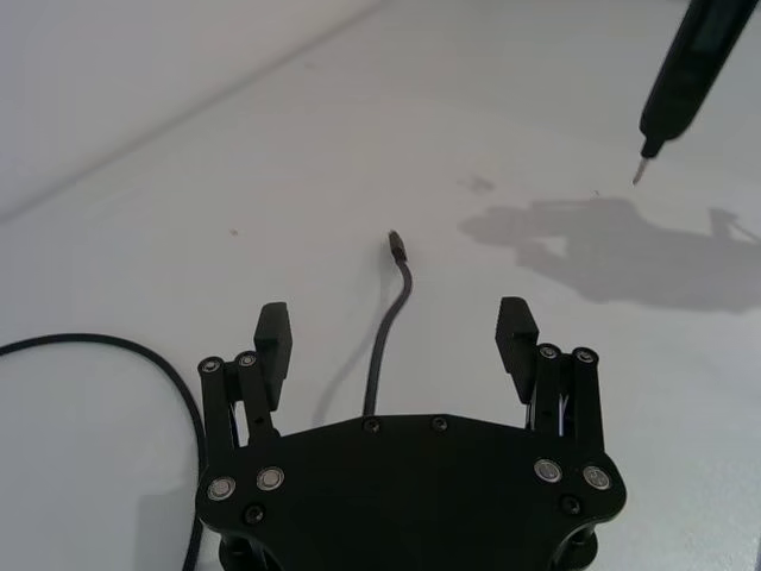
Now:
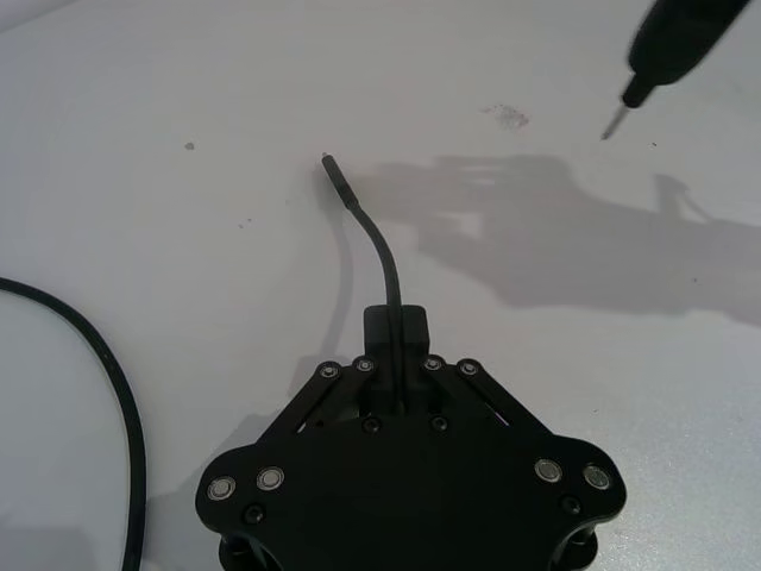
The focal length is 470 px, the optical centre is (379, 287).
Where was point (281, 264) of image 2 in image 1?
[332, 340]
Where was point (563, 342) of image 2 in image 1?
hidden
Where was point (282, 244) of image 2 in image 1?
[333, 326]
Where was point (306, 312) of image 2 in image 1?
[350, 372]
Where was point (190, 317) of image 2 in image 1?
hidden
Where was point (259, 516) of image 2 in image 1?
on the gripper
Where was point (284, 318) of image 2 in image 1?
[335, 376]
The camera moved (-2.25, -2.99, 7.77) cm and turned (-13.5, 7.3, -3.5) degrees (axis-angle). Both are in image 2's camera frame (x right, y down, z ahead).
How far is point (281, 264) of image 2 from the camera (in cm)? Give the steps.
Match in image 1: (332, 340)
Lens distortion: small
Corrected for the turn = (332, 340) rotated by (13.5, -7.3, 3.5) degrees = (270, 224)
Shift in y = 224 - 264 = -40 px
Pixels from centre = 224 - 287 = -63 px
Depth = (focal length * move down - pixels from centre * move ahead) / shift = (470 * (-2.99) - (-63) * 7.77) / (-40) = (-1405.3 - (-489.51)) / (-40) = -915.79 / (-40) = 22.9 cm
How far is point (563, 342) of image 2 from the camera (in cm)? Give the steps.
Match in image 1: hidden, so can't triangulate
Depth ~ 22.0 cm
